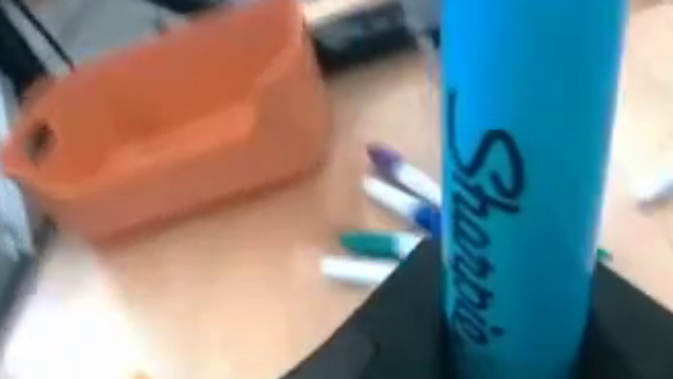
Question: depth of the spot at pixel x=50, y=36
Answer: About 550 millimeters from the camera.

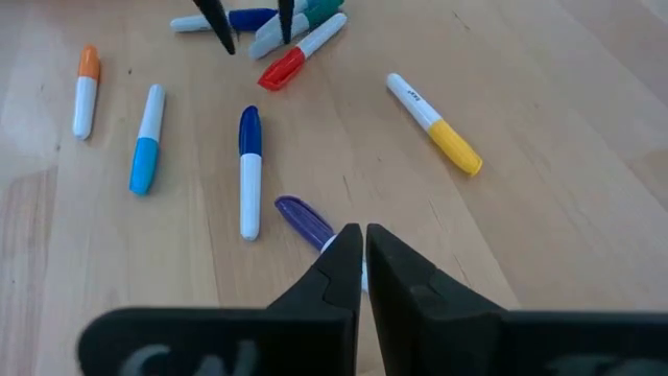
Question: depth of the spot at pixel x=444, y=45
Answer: About 246 millimeters from the camera.

